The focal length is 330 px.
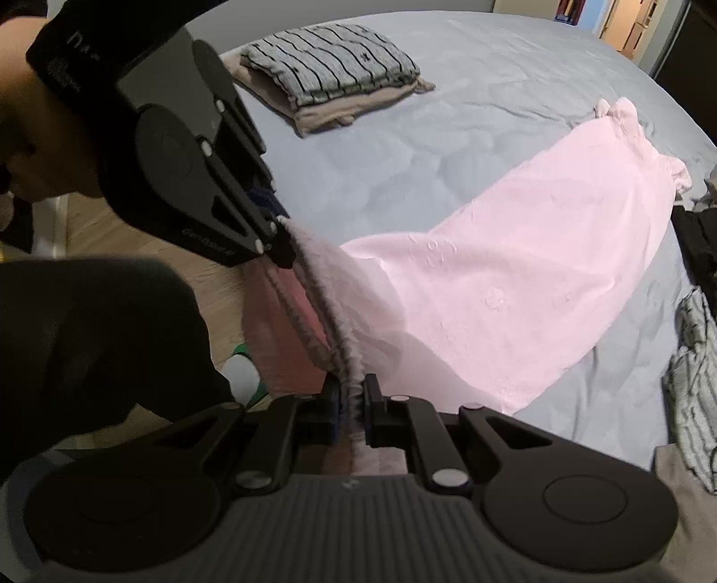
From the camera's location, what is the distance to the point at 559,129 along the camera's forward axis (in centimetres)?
49.0

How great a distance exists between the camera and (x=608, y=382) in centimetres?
32.1

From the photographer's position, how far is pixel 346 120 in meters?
0.45

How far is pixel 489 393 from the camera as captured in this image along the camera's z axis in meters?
0.30

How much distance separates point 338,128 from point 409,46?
0.38m

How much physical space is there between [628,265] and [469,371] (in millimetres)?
335

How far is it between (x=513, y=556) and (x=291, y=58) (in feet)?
2.05

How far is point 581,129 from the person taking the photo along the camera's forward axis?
0.45m

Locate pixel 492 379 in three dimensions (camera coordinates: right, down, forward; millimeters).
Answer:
(136, 75, 308)

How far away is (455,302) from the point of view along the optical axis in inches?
13.21

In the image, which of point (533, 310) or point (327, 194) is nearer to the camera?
point (533, 310)

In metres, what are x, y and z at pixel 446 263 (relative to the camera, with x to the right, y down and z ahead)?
(0.098, -0.043, 0.350)

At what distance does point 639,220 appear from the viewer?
41.9cm

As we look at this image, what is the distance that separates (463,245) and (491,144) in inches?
9.37

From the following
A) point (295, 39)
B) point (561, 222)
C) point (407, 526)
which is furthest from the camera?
point (295, 39)

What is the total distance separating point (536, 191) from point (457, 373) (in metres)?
0.29

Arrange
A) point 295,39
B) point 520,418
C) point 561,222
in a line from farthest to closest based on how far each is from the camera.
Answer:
point 295,39 → point 561,222 → point 520,418

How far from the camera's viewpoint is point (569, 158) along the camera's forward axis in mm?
441

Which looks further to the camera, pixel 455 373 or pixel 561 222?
pixel 561 222

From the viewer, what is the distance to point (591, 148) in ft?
1.44

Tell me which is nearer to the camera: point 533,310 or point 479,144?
point 533,310

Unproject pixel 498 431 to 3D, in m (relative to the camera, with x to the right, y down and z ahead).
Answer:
(0.038, 0.034, 0.079)

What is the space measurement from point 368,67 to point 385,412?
53.3 centimetres
